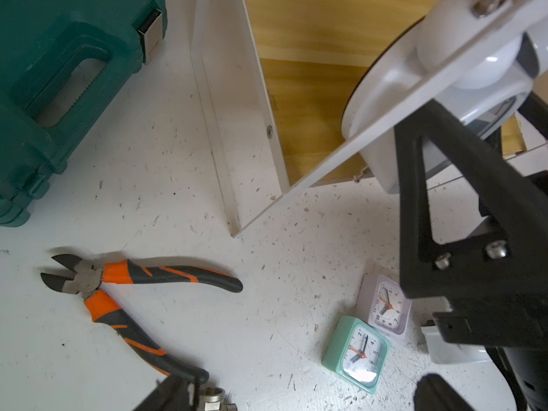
Q1. Between the point at [284, 332] and the point at [82, 103], which is further from where the shot was taken?
A1. The point at [284, 332].

Q2. Please report the distance between the lens and the point at [462, 387]. (Unit: centimeters)
A2. 37.8 cm.

Q3. Would the point at [200, 52] be more than 85 cm from the camera in this shot? Reply YES or NO.
A3. NO.

Q4. What's the front-to-back distance from the point at [181, 244] to the point at [334, 246], relative to the camera in centimeters?
A4. 6.5 cm.

Q5. camera to the point at [333, 405] distance pls
(Unit: centimeters)
A5. 30.6 cm.

